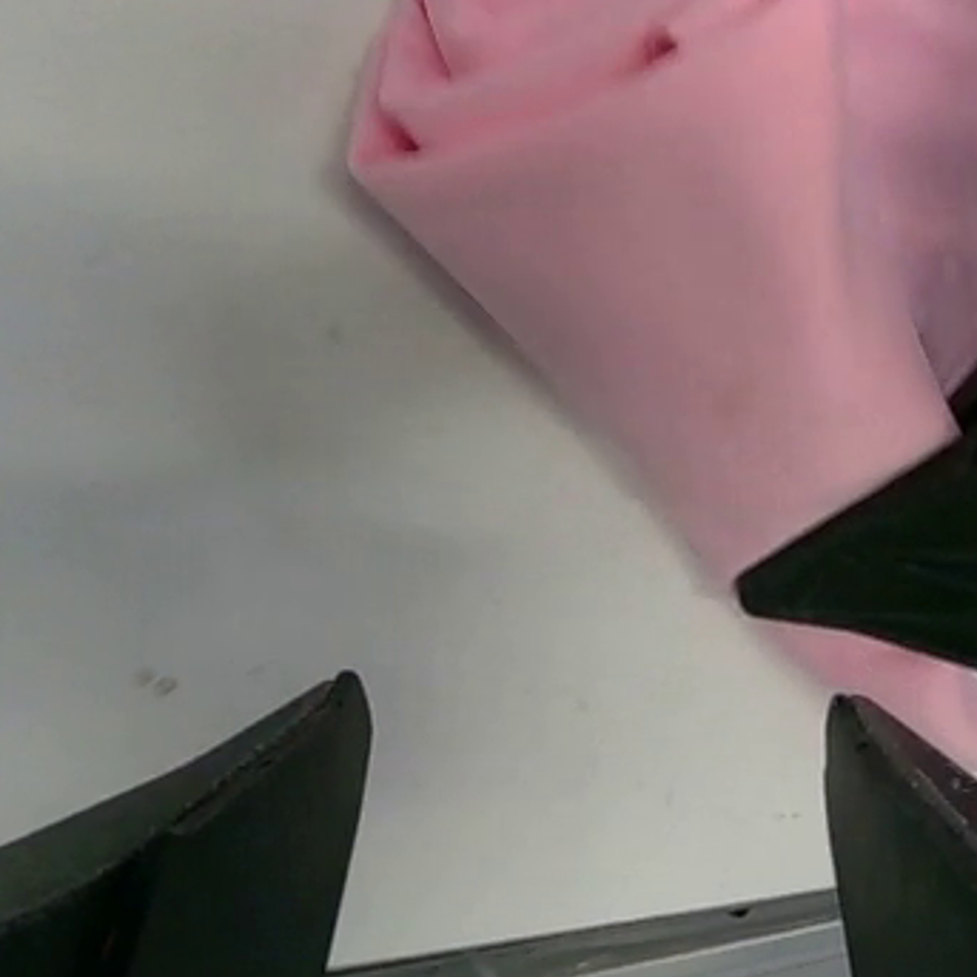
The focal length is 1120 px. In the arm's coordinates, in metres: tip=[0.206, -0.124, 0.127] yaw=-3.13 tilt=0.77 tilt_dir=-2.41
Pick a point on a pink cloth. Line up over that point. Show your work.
Pink cloth: at (747, 146)
Where the gripper would land: (288, 480)
Error right in the picture ≈ 0.067 m
Error up in the picture ≈ 0.068 m
Picture right, in the arm's axes = (cos(yaw), sin(yaw)) = (cos(-3.13), sin(-3.13)) = (-1.000, -0.012)
Picture up, in the arm's axes = (-sin(yaw), cos(yaw)) = (0.012, -1.000)
Move = error right × picture right + error up × picture up = 0.067 × (-1.000, -0.012) + 0.068 × (0.012, -1.000) = (-0.066, -0.069) m
Goal = tip + move = (0.206, -0.124) + (-0.066, -0.069) = (0.140, -0.193) m
Distance to move = √((-0.066)² + (-0.069)²) = 0.095 m
Already lined up (within 0.02 m)? 0.095 ≥ 0.02, so no
